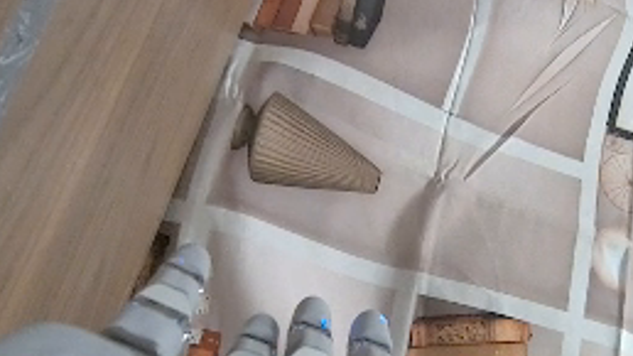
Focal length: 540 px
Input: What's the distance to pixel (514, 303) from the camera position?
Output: 47.3 cm
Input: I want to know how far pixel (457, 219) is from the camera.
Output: 50.7 cm
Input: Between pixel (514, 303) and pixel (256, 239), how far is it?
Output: 23.8 cm
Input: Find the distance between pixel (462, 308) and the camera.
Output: 47.5 cm
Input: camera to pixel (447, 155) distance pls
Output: 53.1 cm
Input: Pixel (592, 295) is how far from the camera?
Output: 47.8 cm
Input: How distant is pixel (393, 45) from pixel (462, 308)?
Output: 23.9 cm
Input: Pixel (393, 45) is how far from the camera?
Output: 54.3 cm
